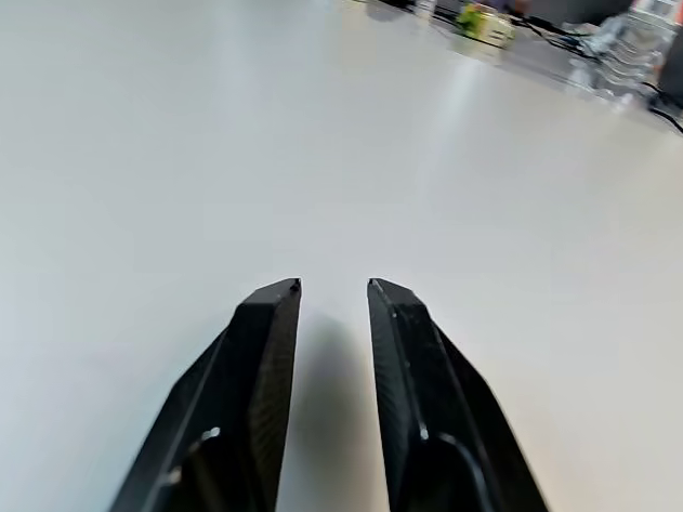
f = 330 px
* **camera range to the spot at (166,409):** 5.9 centimeters
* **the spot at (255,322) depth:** 6.8 centimeters
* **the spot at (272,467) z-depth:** 6.3 centimeters
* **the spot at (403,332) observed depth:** 6.6 centimeters
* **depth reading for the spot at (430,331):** 6.6 centimeters
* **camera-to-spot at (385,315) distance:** 7.2 centimeters
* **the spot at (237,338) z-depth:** 6.4 centimeters
